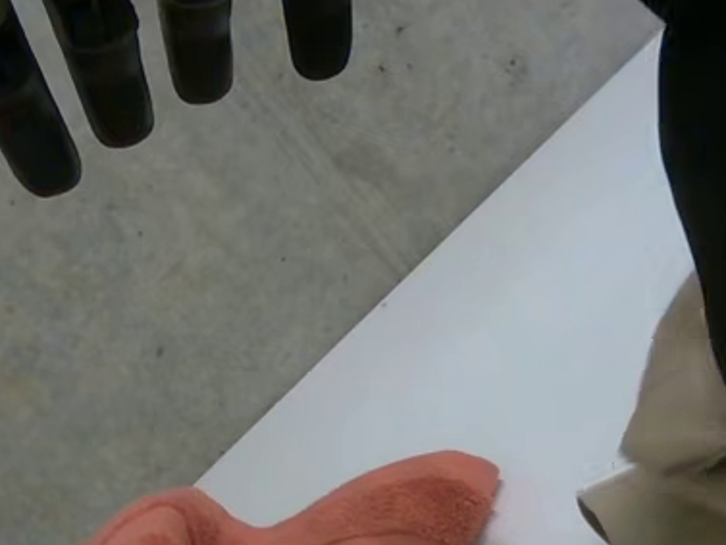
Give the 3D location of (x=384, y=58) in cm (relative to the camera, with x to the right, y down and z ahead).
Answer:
(1.8, -18.7, 68.7)

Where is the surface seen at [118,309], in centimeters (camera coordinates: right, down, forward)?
(-19.6, 3.0, 59.9)

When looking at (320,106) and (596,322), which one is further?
(320,106)

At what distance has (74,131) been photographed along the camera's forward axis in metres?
0.586

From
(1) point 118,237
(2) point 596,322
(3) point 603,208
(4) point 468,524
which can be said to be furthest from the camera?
(1) point 118,237

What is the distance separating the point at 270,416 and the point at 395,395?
0.174 metres

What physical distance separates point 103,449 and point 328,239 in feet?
0.849

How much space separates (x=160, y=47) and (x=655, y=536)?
52.3 cm

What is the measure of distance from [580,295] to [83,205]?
1.248 ft

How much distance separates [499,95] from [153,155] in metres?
0.328

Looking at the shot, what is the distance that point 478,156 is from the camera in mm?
724

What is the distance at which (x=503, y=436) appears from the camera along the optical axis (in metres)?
0.368

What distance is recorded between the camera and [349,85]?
674 millimetres

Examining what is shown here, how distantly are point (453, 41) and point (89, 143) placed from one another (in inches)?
13.26

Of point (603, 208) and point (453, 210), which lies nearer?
point (603, 208)

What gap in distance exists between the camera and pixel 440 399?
17.38 inches

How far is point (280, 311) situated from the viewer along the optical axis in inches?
25.62

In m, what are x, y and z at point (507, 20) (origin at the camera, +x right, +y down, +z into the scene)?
(0.134, -0.234, 0.735)

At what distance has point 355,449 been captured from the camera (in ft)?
1.518

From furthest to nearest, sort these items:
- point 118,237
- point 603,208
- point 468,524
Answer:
1. point 118,237
2. point 603,208
3. point 468,524

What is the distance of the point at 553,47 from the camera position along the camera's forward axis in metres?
0.755

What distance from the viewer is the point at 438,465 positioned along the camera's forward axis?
31.5 centimetres
